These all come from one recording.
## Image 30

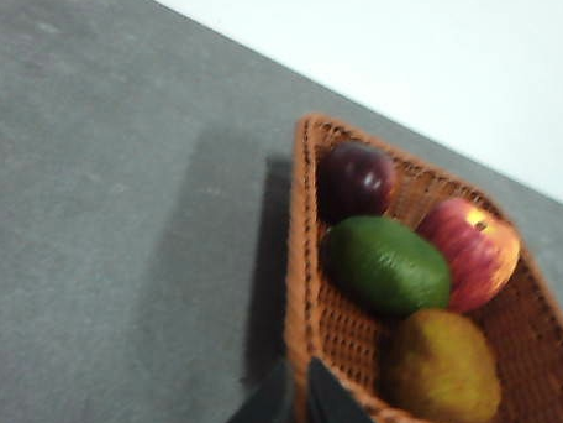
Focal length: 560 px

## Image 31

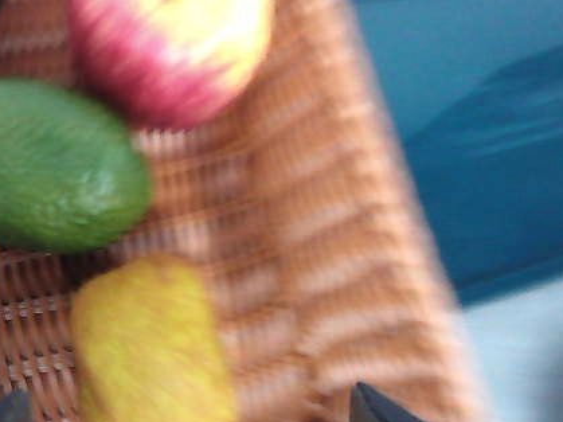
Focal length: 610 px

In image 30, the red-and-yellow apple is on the right.
